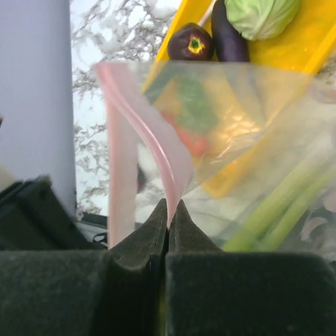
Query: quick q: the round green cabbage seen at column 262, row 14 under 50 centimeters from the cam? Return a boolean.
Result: True
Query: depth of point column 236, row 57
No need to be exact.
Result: Around 40 centimeters.
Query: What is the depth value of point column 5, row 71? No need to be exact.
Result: Around 70 centimeters.
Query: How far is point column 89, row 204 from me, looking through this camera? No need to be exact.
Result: Around 75 centimeters.
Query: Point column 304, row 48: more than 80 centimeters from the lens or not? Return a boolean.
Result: False
